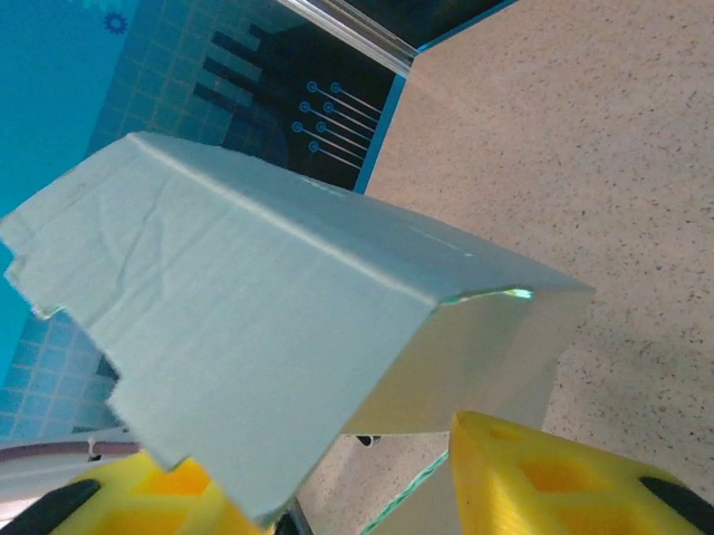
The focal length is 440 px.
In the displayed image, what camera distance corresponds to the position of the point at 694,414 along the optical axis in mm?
243

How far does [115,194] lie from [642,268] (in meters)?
0.317

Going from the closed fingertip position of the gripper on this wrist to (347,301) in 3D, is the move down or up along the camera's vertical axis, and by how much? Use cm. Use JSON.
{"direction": "up", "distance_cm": 3.0}

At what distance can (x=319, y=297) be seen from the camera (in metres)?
0.065

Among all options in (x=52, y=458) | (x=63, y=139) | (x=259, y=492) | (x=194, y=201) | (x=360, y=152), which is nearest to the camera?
(x=259, y=492)

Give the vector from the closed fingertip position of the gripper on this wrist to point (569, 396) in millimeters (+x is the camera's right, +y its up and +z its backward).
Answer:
(149, -54, -217)

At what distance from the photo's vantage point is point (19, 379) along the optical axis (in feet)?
2.058

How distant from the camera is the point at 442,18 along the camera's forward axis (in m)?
0.661

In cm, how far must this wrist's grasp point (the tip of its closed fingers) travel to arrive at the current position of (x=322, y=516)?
51.7

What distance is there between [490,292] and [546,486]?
0.110ft

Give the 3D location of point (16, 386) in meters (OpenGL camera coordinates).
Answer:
(-0.497, -0.166, -0.628)

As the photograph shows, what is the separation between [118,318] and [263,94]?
2.381ft

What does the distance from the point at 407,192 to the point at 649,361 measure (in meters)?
0.396

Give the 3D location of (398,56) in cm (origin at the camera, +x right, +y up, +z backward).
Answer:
(7.1, 38.4, -77.2)

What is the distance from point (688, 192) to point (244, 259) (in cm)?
31.9

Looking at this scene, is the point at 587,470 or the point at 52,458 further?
the point at 52,458

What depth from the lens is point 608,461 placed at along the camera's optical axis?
0.222 ft

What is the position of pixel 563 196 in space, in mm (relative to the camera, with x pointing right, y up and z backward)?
(175, 64, -371)

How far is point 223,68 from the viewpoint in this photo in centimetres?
69.0

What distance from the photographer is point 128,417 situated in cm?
6.2

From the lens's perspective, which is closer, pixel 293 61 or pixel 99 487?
pixel 99 487

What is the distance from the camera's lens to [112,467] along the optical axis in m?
0.068

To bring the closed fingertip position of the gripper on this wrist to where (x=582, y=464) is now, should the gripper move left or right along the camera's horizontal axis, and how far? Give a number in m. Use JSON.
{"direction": "right", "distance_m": 0.034}

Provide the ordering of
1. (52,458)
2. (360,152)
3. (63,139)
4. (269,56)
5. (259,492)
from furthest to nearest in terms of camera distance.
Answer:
(360,152) > (269,56) > (63,139) > (52,458) > (259,492)

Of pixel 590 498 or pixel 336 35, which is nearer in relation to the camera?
pixel 590 498

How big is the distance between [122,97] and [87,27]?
99 millimetres

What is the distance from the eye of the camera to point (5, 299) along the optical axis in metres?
0.605
